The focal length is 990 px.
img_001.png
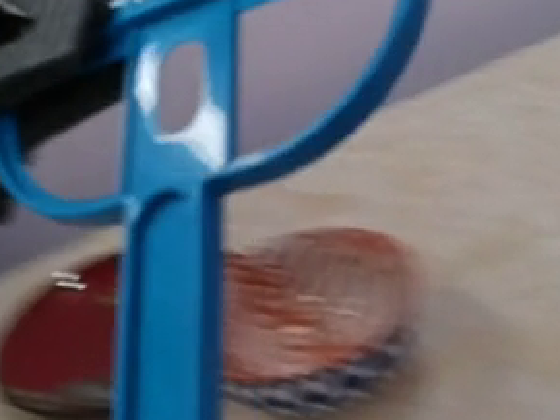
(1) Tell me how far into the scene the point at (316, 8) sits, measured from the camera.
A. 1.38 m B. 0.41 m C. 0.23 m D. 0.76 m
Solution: D. 0.76 m
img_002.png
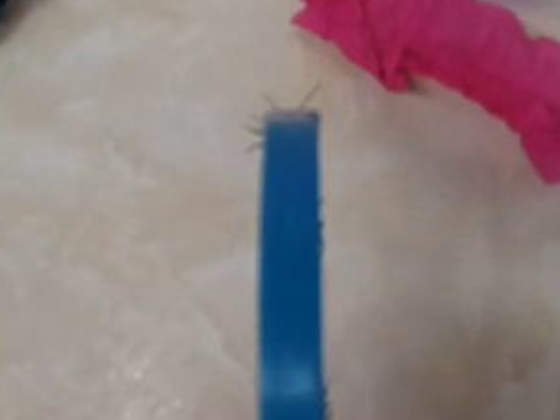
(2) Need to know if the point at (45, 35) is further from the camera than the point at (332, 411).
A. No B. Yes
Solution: B. Yes
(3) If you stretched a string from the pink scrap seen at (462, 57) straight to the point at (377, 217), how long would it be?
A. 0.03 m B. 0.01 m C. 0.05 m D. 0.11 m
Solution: C. 0.05 m
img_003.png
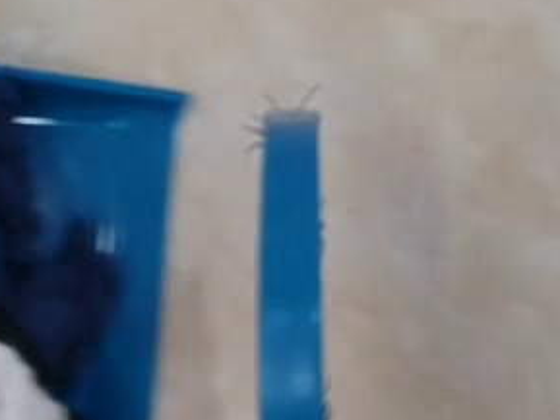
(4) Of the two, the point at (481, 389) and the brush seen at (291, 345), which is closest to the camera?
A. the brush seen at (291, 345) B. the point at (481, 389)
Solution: A. the brush seen at (291, 345)
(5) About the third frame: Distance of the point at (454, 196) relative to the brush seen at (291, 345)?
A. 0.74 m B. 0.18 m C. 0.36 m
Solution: B. 0.18 m
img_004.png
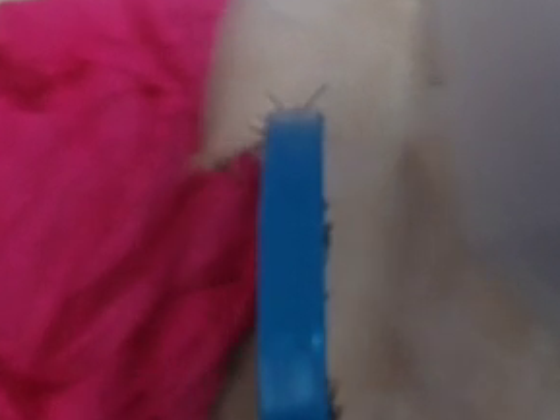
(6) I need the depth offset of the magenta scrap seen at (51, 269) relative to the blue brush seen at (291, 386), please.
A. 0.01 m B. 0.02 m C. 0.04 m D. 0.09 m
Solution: C. 0.04 m
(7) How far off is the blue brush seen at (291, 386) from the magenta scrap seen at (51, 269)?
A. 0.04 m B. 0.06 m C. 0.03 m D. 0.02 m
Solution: B. 0.06 m
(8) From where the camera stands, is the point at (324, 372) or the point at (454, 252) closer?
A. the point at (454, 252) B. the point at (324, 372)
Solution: B. the point at (324, 372)
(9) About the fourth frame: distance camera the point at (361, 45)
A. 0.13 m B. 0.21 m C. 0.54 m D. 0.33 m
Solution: B. 0.21 m
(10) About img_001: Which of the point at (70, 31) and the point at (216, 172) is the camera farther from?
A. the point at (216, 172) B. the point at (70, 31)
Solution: B. the point at (70, 31)
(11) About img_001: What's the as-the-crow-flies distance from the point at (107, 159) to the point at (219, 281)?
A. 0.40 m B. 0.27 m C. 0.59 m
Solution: C. 0.59 m
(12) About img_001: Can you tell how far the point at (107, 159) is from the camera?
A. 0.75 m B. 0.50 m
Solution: A. 0.75 m
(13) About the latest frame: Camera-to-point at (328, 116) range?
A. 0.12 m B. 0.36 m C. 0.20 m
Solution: C. 0.20 m
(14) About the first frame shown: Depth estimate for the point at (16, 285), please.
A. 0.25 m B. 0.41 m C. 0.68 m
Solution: C. 0.68 m
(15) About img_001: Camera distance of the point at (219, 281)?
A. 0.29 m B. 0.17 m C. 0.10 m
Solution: B. 0.17 m
